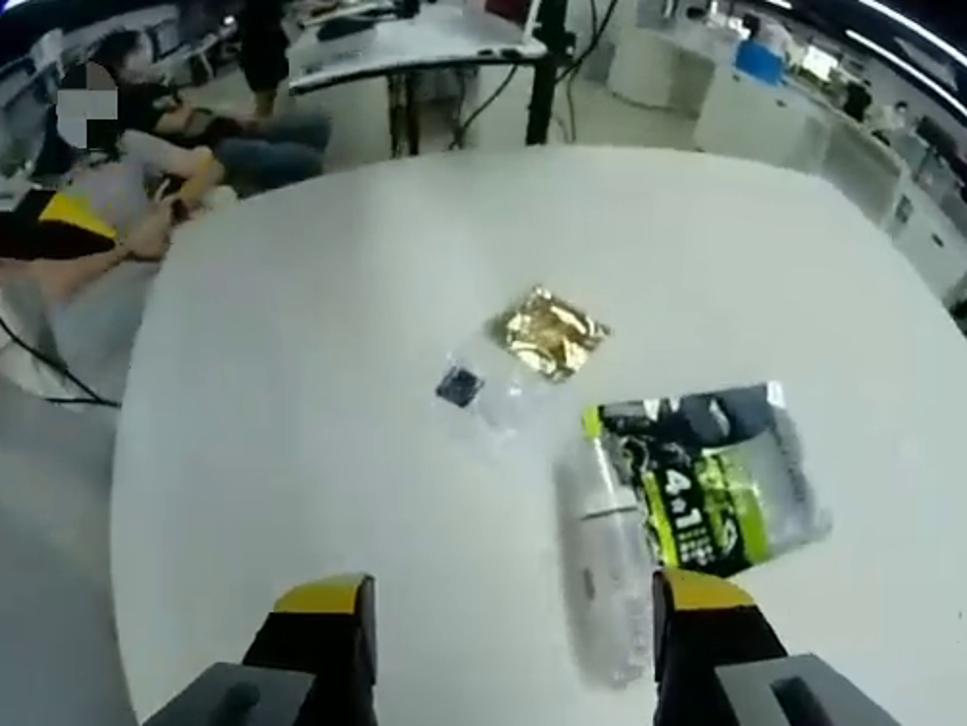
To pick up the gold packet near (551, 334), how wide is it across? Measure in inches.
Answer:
2.6
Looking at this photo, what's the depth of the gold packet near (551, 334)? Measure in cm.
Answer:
26.8
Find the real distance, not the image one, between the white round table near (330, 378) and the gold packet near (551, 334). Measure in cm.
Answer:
14.6
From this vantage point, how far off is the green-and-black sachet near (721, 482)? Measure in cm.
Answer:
21.9
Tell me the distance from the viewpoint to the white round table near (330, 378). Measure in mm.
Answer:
236
